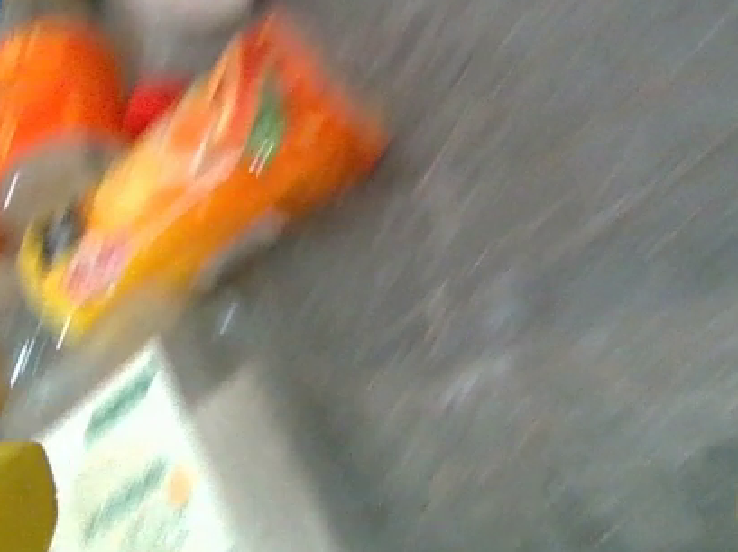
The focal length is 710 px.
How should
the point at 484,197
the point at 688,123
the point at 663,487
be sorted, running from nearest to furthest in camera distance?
the point at 663,487
the point at 688,123
the point at 484,197

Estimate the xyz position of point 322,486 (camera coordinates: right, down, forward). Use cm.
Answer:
(-1.6, 7.1, 24.7)

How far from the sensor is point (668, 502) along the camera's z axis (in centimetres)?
19.9

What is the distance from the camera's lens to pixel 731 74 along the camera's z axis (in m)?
0.219

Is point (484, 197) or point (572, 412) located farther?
point (484, 197)

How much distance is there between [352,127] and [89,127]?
113mm

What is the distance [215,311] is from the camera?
287 mm

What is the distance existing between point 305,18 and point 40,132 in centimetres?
12.1

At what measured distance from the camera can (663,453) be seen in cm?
20.2

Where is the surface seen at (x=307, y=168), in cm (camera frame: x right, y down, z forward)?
(-2.0, -3.6, 23.3)

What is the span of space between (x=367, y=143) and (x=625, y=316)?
10.1 centimetres

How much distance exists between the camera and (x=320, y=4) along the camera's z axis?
307 millimetres

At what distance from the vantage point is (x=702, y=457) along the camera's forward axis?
0.197m

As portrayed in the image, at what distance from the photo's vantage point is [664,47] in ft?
0.758

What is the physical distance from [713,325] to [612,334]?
2.9 cm

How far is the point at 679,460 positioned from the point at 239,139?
0.536ft

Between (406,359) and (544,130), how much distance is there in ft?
0.306

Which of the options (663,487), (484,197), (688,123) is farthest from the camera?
(484,197)

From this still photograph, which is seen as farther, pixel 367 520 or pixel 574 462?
pixel 367 520

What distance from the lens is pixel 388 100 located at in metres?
0.277

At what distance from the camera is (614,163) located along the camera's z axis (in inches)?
9.02

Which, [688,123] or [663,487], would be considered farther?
[688,123]

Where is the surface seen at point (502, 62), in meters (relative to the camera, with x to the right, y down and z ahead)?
(0.050, -0.081, 0.258)
